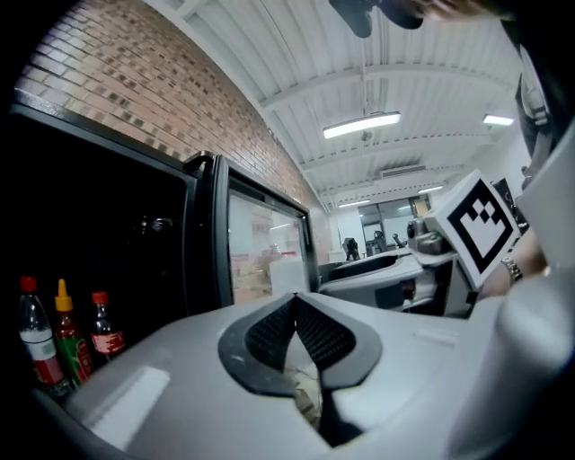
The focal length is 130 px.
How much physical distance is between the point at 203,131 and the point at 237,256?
82.8 centimetres

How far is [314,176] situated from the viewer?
345.6 cm

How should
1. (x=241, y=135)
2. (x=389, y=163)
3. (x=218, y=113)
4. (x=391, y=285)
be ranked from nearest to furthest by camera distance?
(x=391, y=285) → (x=218, y=113) → (x=241, y=135) → (x=389, y=163)

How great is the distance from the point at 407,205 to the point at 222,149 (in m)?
4.69

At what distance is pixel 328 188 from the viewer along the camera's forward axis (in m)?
4.01

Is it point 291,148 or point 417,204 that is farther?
point 417,204

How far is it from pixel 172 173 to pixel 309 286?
459 mm

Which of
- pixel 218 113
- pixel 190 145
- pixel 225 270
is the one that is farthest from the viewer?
pixel 218 113

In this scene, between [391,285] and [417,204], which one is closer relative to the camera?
[391,285]

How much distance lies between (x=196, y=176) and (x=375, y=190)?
14.883 ft

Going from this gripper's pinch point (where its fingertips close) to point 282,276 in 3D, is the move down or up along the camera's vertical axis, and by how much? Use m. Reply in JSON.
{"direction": "down", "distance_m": 0.073}

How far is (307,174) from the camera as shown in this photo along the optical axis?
10.892 ft

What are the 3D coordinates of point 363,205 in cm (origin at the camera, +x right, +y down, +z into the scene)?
(220.6, -67.3, 384.6)

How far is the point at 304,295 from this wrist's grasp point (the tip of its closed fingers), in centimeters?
1.1

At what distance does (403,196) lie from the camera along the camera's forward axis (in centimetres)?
338.5

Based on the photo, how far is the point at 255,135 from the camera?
3.833 feet

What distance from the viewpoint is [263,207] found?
31.2 centimetres

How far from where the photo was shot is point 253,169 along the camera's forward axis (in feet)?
3.49

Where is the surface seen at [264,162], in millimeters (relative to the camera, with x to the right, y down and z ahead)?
(-261, -647, 1263)

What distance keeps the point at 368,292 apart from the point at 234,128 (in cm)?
122.7

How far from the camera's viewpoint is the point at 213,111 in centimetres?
67.6

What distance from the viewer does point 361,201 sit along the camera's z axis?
3.81 m

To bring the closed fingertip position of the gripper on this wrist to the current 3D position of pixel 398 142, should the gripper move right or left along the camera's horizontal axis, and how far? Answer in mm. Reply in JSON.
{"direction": "right", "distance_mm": 2333}

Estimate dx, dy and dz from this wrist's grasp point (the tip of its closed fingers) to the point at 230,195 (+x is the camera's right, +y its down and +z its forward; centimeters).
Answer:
(-11.4, -11.0, 11.5)

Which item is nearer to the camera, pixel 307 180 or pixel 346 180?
pixel 307 180

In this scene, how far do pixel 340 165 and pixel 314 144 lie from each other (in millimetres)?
1018

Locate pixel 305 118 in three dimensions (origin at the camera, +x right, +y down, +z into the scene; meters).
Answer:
(0.237, -1.741, 1.824)
